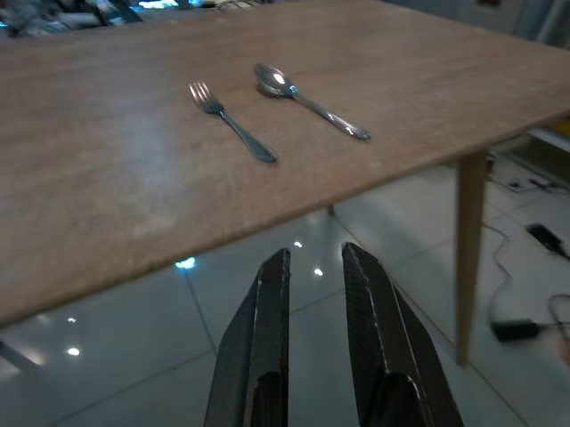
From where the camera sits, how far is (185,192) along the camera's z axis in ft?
0.940

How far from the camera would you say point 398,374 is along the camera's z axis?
65 millimetres

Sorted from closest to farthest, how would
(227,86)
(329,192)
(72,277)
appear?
(72,277)
(329,192)
(227,86)

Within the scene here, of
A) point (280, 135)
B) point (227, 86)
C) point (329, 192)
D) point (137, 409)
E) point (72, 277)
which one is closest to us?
point (72, 277)

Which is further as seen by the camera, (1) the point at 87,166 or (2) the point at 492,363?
(2) the point at 492,363

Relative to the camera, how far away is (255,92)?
425mm

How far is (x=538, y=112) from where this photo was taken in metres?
0.362

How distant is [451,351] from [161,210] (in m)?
0.821

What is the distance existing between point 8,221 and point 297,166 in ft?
0.728

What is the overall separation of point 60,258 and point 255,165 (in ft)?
0.521

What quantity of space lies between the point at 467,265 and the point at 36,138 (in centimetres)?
67.8

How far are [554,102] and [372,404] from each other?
0.433 meters

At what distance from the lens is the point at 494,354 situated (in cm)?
83.9

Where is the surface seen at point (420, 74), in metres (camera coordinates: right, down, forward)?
(0.169, -0.173, 0.457)

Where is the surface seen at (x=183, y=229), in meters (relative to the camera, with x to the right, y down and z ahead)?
(-0.073, 0.014, 0.256)

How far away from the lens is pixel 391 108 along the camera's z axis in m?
0.383

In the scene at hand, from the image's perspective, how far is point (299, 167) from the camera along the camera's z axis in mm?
307

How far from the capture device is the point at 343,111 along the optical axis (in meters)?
0.383

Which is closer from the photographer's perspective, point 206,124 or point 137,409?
point 206,124

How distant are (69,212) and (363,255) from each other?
0.254m

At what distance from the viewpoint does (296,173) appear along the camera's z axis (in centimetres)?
30.0

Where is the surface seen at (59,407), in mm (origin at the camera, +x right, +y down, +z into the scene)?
(-513, 445, 810)

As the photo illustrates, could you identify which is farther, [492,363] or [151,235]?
[492,363]
